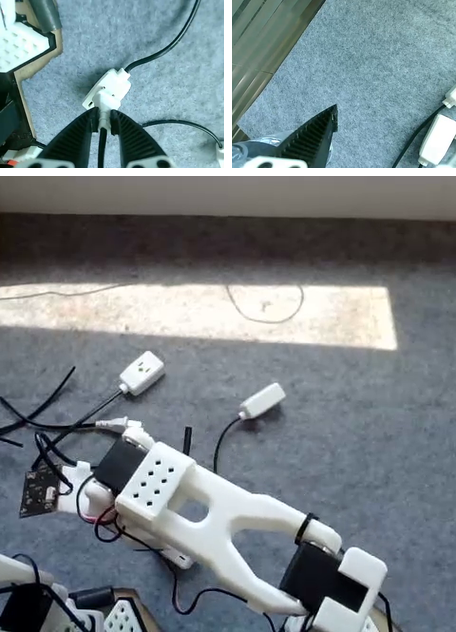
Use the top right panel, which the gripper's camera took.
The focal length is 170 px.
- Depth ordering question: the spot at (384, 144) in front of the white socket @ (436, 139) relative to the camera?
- No.
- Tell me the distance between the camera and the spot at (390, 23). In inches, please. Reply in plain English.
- From the lens, the spot at (390, 23) is about 8.8 inches away.
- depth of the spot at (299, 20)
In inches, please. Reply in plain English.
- The spot at (299, 20) appears at a camera distance of 11.1 inches.
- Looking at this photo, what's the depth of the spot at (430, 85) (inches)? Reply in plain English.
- Relative to the camera, the spot at (430, 85) sits at a depth of 7.9 inches.
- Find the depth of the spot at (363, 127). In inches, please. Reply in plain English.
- The depth of the spot at (363, 127) is 8.9 inches.
